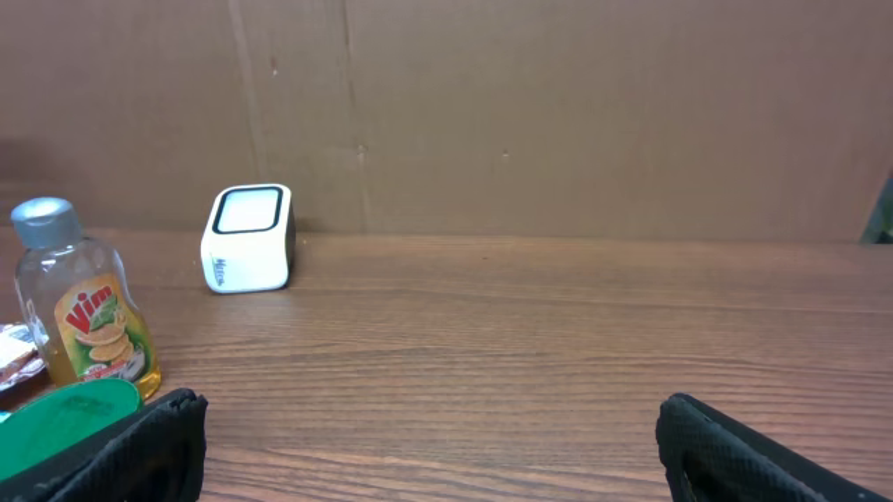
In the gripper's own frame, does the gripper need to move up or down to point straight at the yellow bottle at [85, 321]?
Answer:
down
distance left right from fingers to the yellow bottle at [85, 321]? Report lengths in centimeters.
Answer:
24.5 cm left
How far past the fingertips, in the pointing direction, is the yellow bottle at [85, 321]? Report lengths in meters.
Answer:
approximately 0.184 m
